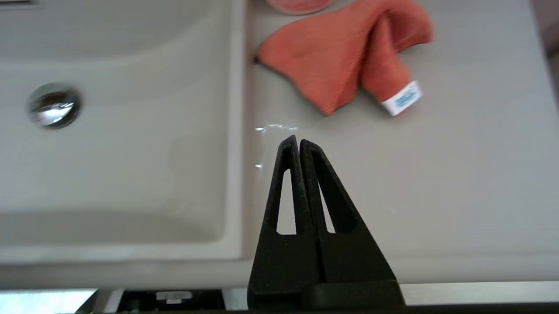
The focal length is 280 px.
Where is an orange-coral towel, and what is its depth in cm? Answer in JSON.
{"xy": [345, 57], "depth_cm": 27.1}
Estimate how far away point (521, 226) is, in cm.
30.4
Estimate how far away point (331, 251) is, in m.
0.076
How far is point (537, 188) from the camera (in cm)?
31.3
